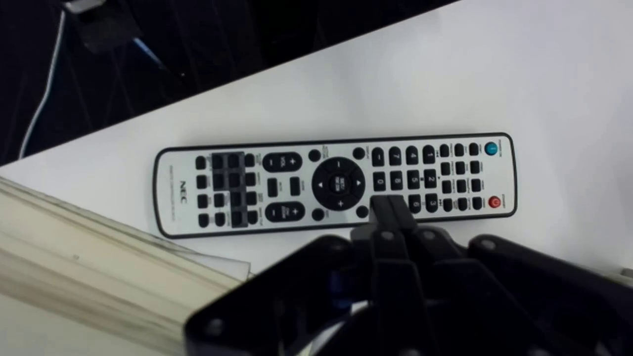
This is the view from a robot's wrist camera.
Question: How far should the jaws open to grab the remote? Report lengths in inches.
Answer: Roughly 1.9 inches.

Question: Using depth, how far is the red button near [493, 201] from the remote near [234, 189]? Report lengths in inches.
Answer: Roughly 5.9 inches.

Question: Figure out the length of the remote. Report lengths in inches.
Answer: Roughly 8.2 inches.

